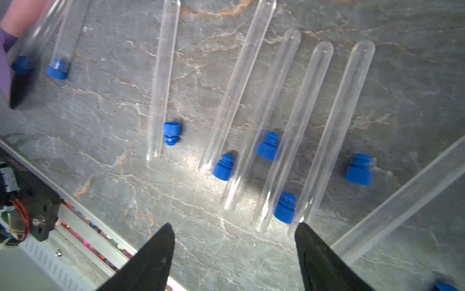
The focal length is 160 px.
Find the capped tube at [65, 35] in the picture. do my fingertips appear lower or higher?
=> lower
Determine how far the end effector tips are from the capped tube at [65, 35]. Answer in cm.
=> 29.3
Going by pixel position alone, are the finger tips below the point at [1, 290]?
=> no
